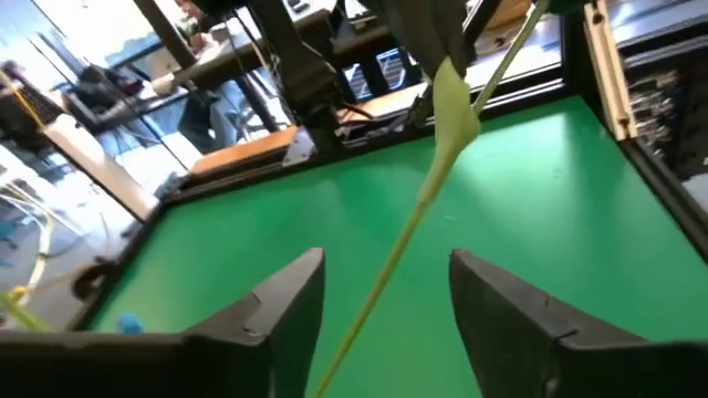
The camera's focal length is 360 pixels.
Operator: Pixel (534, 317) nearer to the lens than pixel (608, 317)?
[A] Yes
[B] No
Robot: A
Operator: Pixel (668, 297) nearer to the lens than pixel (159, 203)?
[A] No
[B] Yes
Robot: B
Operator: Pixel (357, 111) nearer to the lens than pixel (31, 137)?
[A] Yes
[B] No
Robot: A
